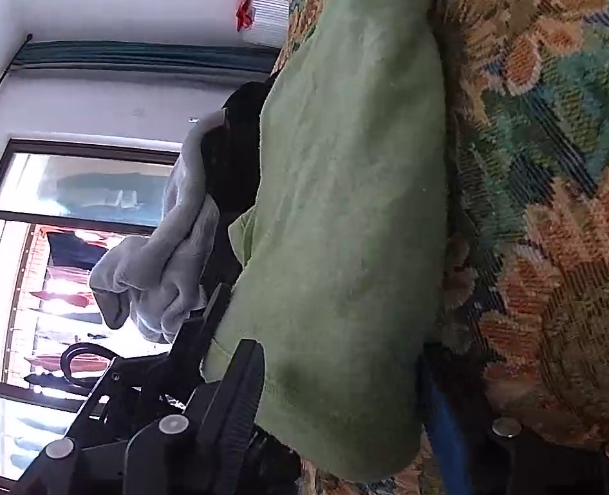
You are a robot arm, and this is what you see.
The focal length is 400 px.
Prompt: is the point at (x=272, y=130) behind the point at (x=512, y=359) depth-wise
Yes or no?
Response: Yes

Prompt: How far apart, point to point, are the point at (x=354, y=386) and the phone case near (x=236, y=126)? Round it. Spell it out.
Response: Not in frame

Prompt: What's the range from the camera to the grey garment near (x=154, y=264)? Round it. Spell it out.
Response: Thirty-eight centimetres

Prompt: is there a green garment here
Yes or no?
Response: Yes

